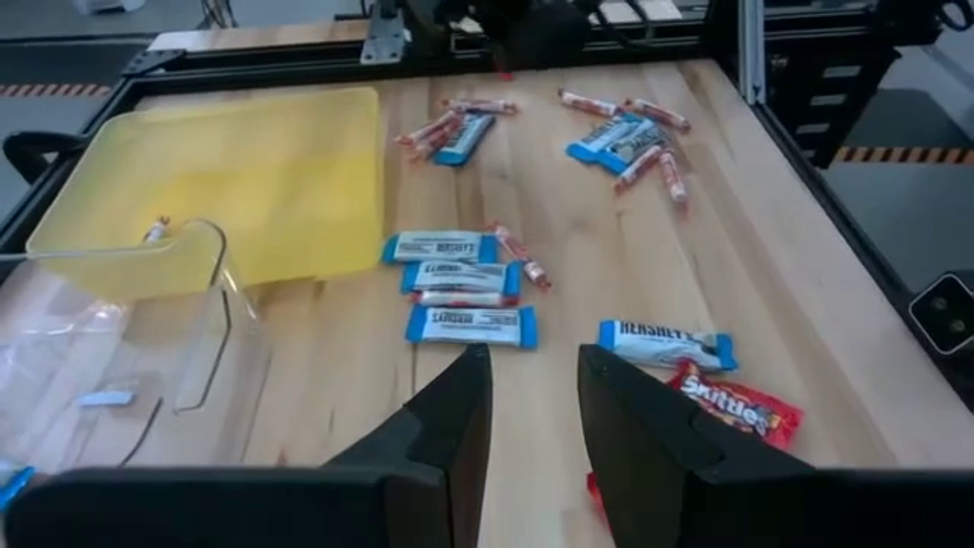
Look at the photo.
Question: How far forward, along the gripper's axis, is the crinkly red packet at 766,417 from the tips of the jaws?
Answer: 16cm.

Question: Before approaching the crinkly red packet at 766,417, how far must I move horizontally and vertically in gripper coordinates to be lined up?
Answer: 16cm to the right, 13cm down.

